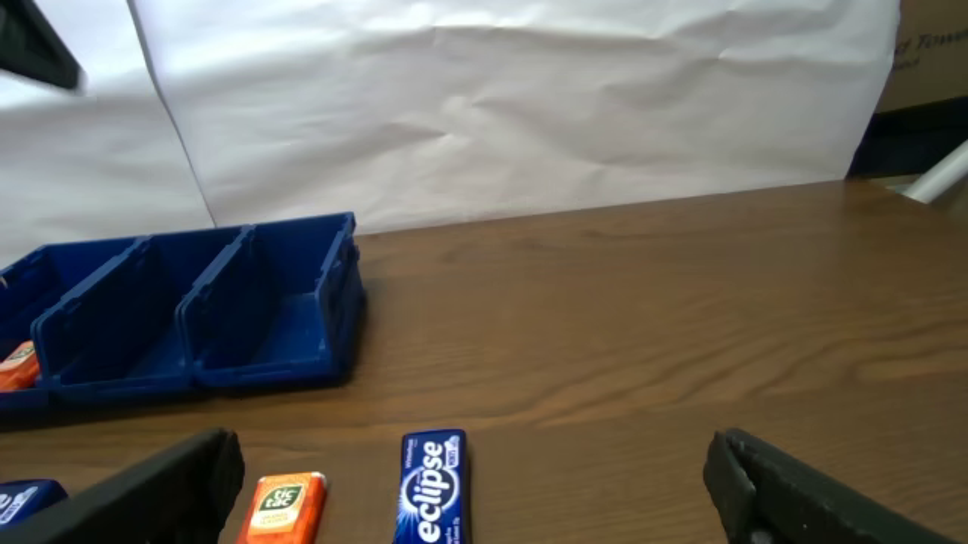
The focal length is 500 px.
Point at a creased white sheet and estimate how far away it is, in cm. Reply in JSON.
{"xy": [528, 105], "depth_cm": 55.7}
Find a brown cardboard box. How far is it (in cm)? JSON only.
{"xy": [924, 61], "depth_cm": 61.5}
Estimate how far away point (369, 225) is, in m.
0.614
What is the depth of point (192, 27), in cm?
49.4
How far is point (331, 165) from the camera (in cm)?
57.1
